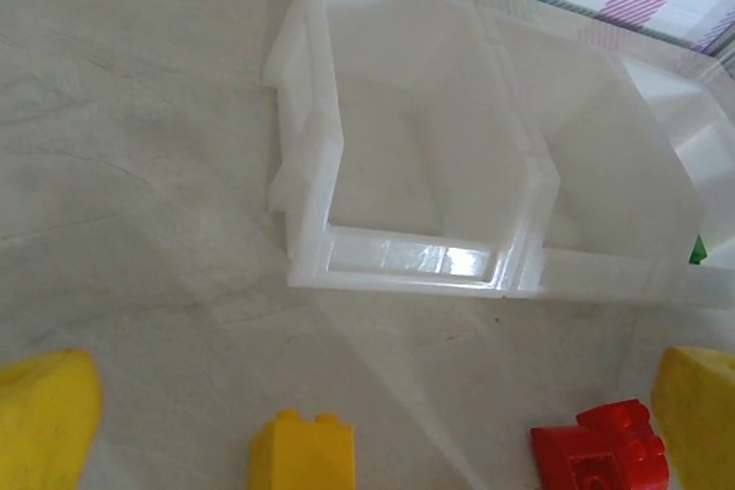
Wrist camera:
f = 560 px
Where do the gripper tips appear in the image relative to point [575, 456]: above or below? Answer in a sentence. In the image, the gripper tips are above point [575, 456].
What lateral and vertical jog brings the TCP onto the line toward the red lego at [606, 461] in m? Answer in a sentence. For a straight-on approach to the red lego at [606, 461], shift the end effector 0.113m right and 0.170m down.
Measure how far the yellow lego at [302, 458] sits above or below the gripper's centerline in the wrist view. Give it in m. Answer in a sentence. To bring the jaws onto the yellow lego at [302, 458] vertically in the wrist view, the gripper should travel 0.107m down.
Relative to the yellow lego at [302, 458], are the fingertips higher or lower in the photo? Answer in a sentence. The fingertips are higher in the photo.
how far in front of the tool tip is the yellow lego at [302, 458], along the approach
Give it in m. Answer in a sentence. The axial distance from the jaws to the yellow lego at [302, 458] is 0.064m.
